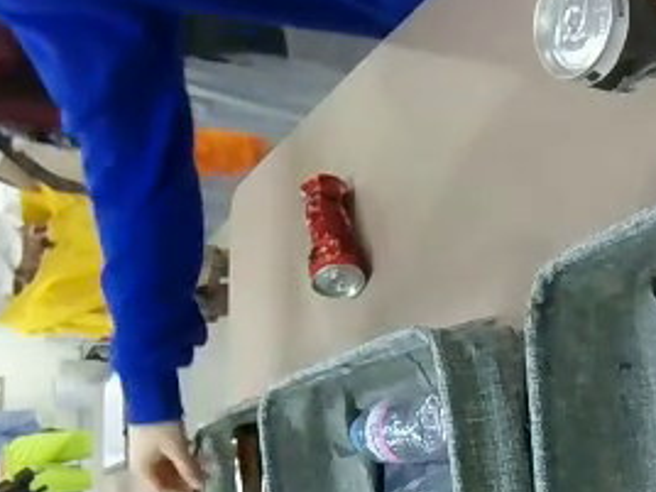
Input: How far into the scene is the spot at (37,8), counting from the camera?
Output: 75.4 cm
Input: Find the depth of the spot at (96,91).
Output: 78.5 cm
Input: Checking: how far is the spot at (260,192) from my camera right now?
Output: 119.2 cm
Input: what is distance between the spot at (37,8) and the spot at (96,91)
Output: 9.5 cm
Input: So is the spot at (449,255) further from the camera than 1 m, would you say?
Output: no
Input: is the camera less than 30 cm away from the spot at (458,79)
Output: no
